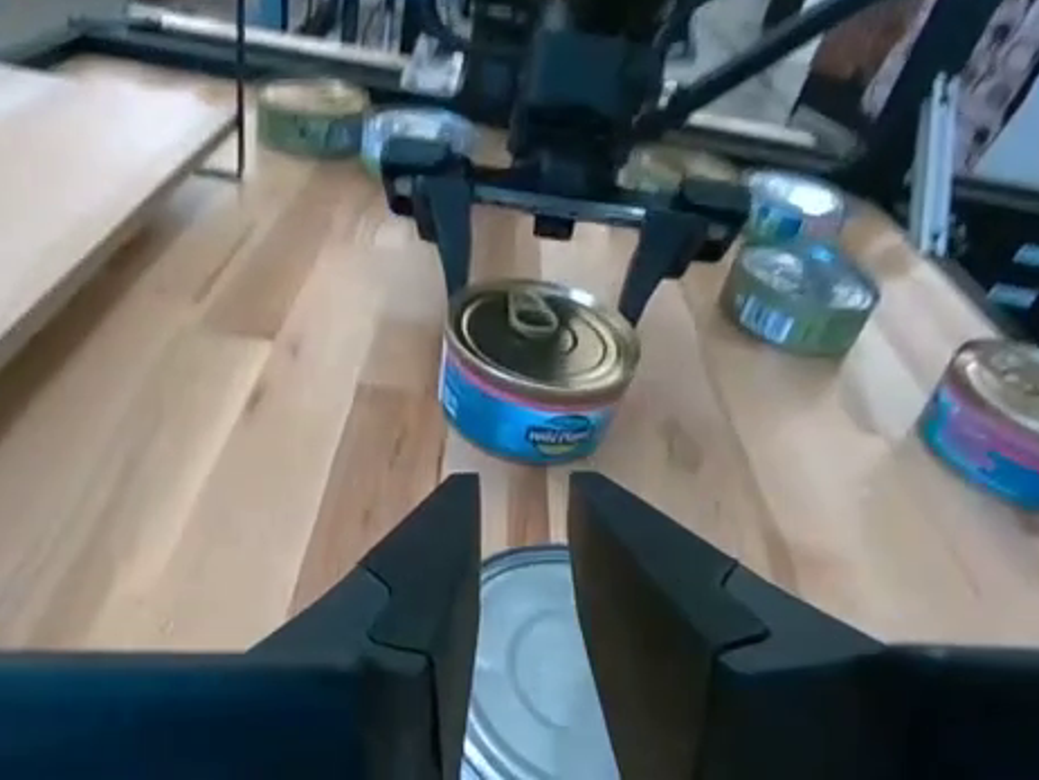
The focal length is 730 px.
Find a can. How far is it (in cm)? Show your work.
Location: (543, 349)
Endpoints: (444, 351), (622, 392)
Size in the image = √((622 - 444)² + (392 - 351)²) = 183 px
Physical size ≈ 7.3 cm
Depth = focal length · physical size / size in the image = 730 · 7.3 / 183 = 29.1 cm
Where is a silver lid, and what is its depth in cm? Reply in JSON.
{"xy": [538, 738], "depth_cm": 18.0}
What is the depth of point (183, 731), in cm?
3.5
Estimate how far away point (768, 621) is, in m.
0.063
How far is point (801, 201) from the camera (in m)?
0.508
